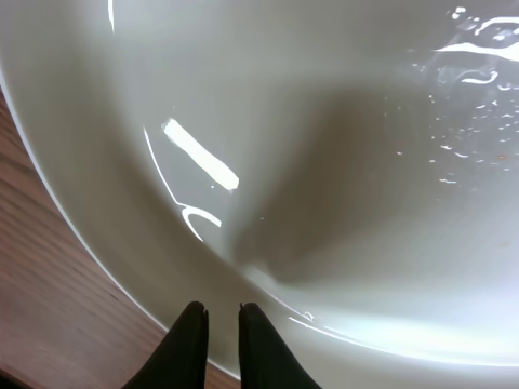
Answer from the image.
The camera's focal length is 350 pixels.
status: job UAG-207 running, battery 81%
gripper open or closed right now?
It's slightly open, with a narrow gap between the fingertips.

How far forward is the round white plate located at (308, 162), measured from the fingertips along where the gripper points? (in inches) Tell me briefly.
Close to 0.4 inches.

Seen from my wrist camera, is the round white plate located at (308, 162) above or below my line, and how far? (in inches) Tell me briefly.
You need 1.6 inches up.

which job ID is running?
UAG-207

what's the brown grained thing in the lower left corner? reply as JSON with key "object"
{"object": "wooden surface"}

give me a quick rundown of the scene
A glossy white dish with a curved rim fills most of the view, with bright reflections and what look like droplets on the right. It's over a brown wood-grain surface, seen at the lower left. Two dark gripper fingertips poke in from the bottom edge.

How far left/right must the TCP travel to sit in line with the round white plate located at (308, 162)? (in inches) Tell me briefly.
Looks like 0.9 inches right.

